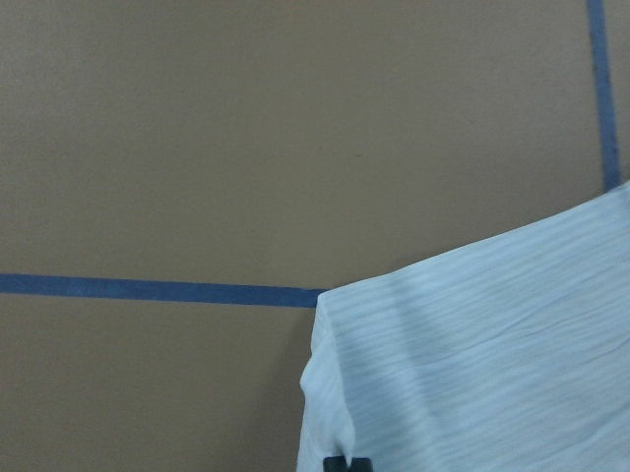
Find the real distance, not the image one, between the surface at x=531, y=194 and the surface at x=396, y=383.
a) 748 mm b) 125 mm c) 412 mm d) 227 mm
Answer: b
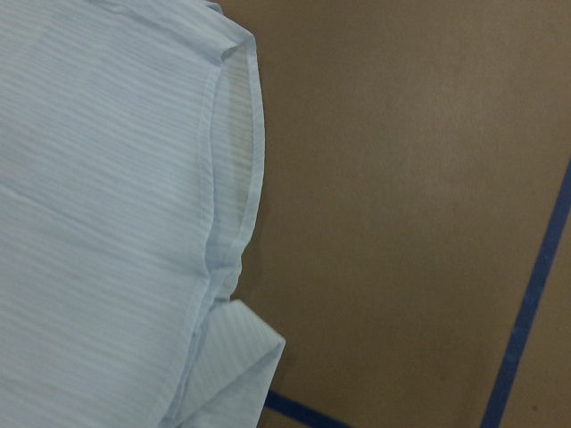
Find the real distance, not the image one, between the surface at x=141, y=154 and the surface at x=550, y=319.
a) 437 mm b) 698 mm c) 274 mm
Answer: c
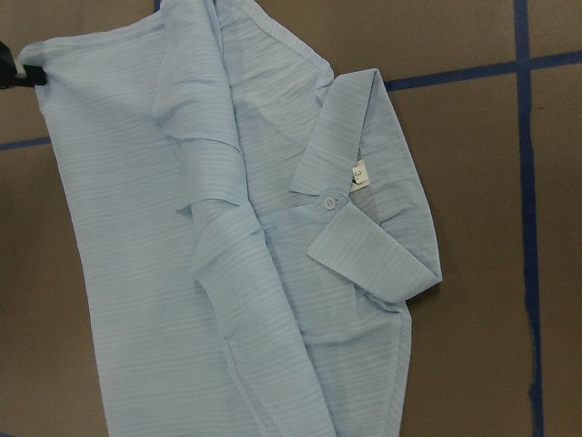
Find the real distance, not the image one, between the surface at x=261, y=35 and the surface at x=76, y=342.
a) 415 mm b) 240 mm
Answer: a
